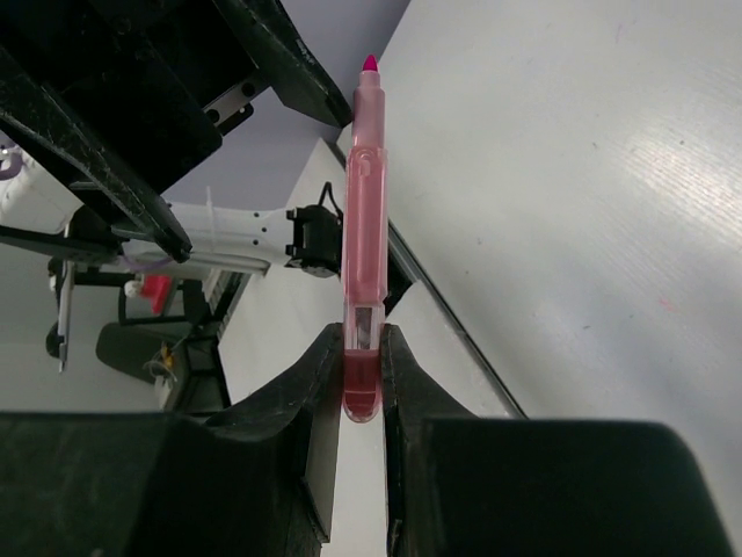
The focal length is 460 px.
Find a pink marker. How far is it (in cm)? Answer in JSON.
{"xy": [366, 226], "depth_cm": 13.5}
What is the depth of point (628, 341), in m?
0.40
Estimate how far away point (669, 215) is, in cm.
38.6
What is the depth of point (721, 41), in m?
0.37
